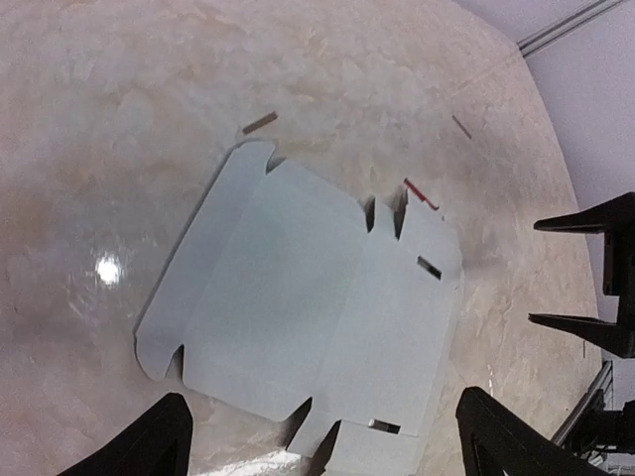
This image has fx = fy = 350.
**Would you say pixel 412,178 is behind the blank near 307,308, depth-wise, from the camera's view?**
yes

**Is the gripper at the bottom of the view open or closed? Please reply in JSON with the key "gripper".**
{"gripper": "open"}

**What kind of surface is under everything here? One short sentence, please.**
It is a glossy, beige surface with a mottled, marble-like pattern.

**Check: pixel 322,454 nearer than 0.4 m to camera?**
yes

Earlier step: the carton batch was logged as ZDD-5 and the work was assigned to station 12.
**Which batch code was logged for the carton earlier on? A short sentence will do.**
The carton batch was logged as ZDD-5.

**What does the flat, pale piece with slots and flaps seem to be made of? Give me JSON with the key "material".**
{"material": "cardboard or paperboard"}

